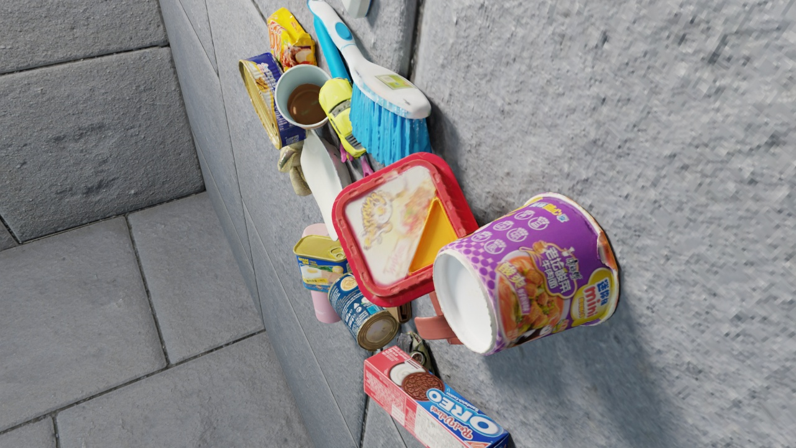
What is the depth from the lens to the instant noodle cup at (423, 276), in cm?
53.4
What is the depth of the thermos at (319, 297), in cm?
106.6
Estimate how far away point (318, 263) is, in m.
0.943
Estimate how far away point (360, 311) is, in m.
0.849
